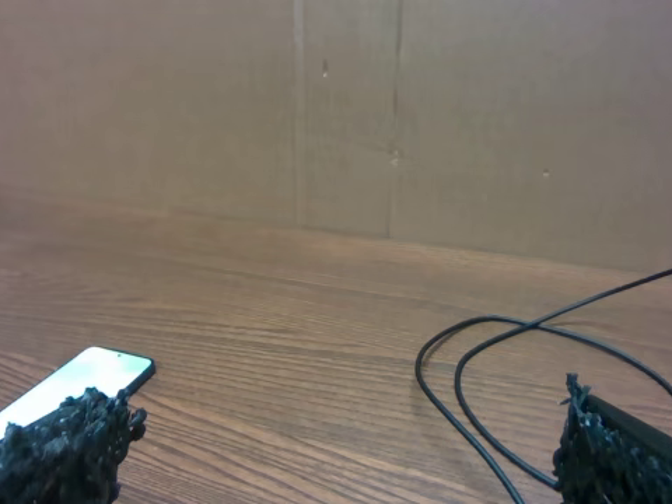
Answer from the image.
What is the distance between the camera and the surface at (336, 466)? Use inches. 12.1
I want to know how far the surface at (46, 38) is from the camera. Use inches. 29.5
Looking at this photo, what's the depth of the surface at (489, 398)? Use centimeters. 36.3
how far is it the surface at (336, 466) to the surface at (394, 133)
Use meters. 0.433
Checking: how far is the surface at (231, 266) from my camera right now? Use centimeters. 58.3
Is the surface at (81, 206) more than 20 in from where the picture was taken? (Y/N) Y
